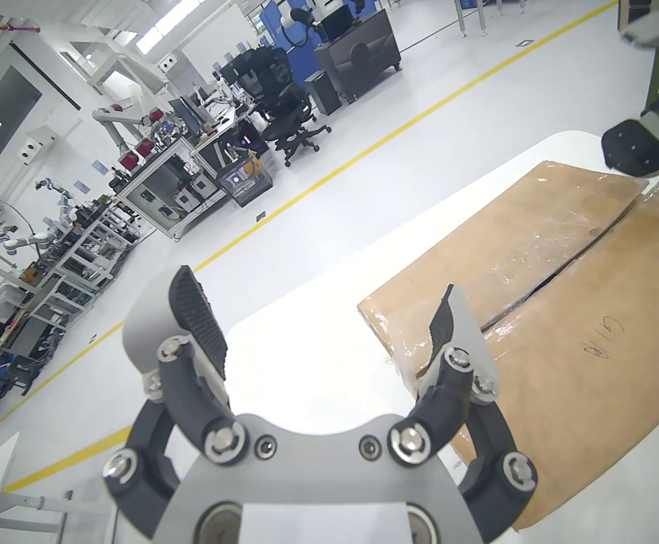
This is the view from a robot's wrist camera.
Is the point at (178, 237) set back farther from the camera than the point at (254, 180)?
yes

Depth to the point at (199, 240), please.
2.96 meters

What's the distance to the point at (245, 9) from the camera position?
4.41 meters

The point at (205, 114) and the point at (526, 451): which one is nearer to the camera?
the point at (526, 451)

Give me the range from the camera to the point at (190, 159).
3.33 meters

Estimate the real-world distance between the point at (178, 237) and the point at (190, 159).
1.09 meters

